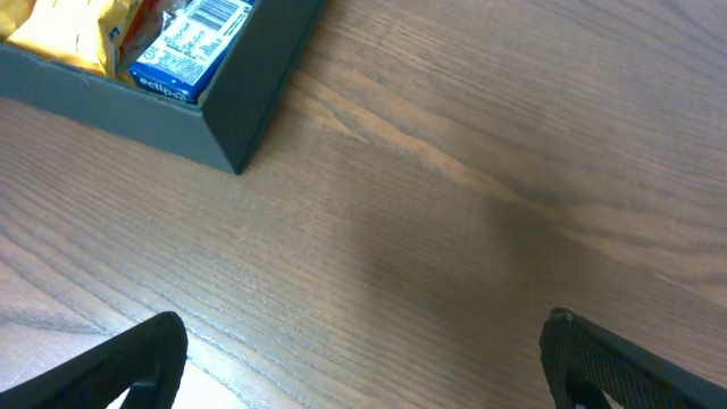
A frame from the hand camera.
With depth held fixed, what translation aligns the gripper with the yellow snack packet at <72, 32>? Report lengths in cm.
left: 14.9 cm, up: 7.3 cm
What direction, left or right, puts the gripper in line with the white barcode packet at <173, 69>?
left
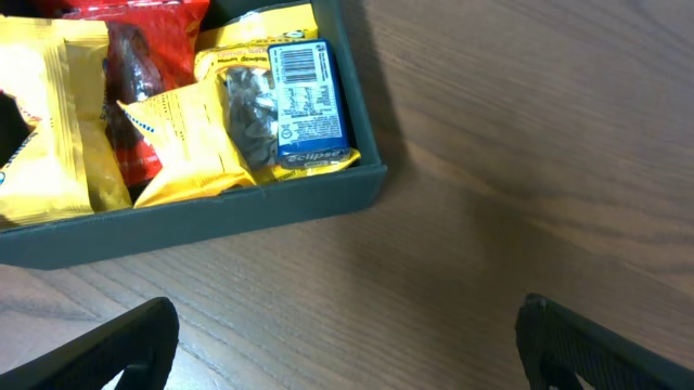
With depth held fixed, what translation aligns the gripper with the white barcode packet at <311, 134>? Report lengths in cm.
left: 1.8 cm, up: 2.1 cm
What direction, left or right, puts the gripper in line with the container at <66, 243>?
left
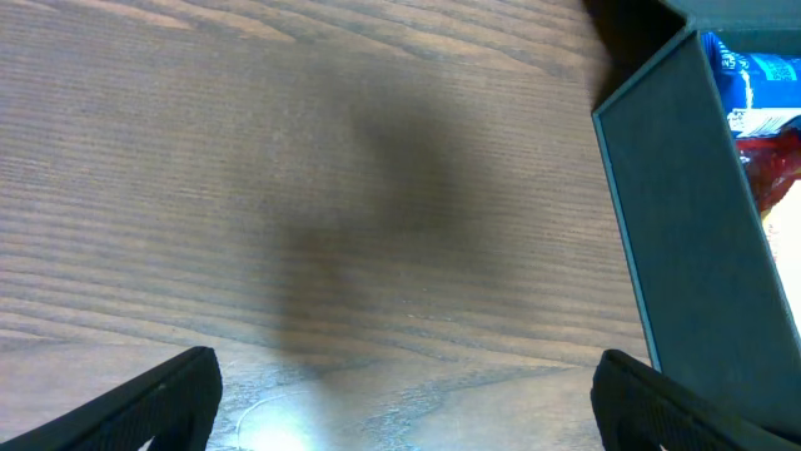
With depth held fixed, what translation aligns the gripper with the dark blue packet? Report lengths in cm.
right: 17.6 cm, up: 4.8 cm
